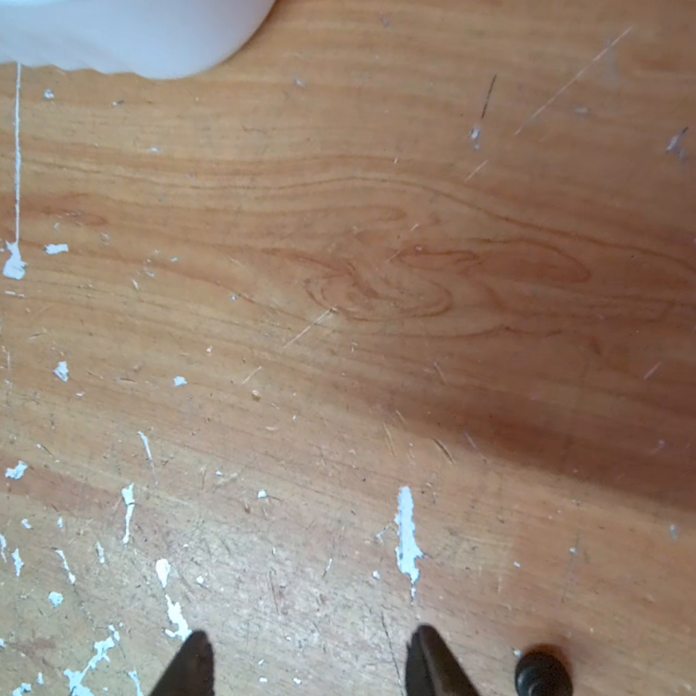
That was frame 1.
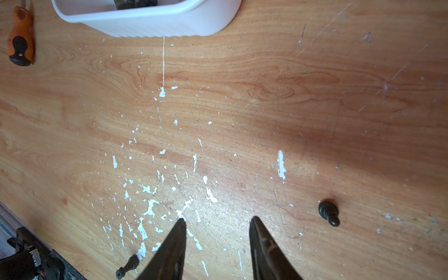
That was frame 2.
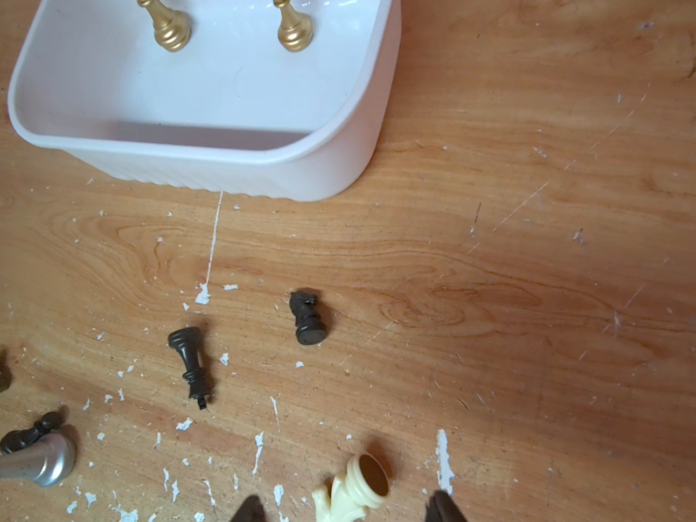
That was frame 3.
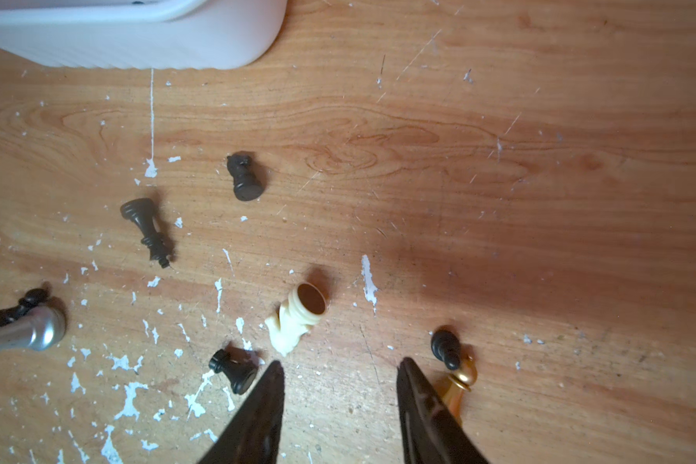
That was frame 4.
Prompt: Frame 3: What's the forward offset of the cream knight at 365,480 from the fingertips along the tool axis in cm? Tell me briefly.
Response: Close to 5.6 centimeters.

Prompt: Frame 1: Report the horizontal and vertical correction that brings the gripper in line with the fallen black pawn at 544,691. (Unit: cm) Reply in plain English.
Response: Needs 6.5 centimeters to the right and 4.8 centimeters down to point at the fallen black pawn at 544,691.

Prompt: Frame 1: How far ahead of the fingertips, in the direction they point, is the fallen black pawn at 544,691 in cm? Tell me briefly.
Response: 2.5 centimeters.

